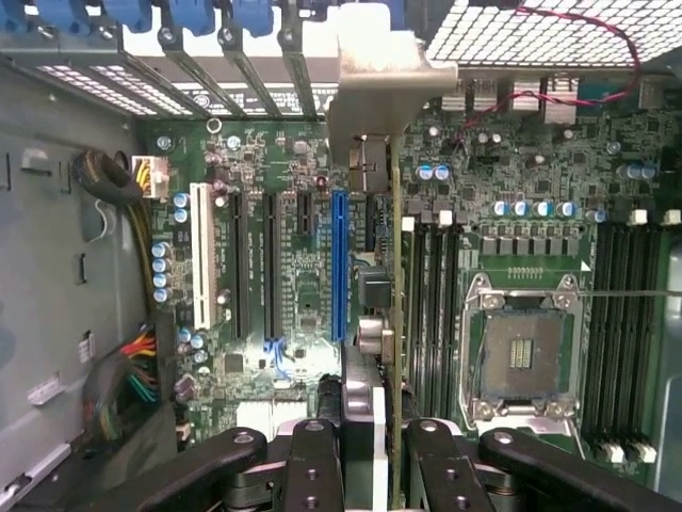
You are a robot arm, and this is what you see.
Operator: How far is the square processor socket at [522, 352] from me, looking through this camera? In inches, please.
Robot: 10.5
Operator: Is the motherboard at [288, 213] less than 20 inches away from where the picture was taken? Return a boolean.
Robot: true
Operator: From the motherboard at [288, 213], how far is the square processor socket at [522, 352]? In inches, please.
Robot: 6.8
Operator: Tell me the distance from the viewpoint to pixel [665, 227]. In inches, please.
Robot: 9.7
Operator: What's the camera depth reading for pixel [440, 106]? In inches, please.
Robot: 9.6
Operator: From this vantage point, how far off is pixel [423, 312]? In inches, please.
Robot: 10.3
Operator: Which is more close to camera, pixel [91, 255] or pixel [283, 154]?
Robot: pixel [91, 255]
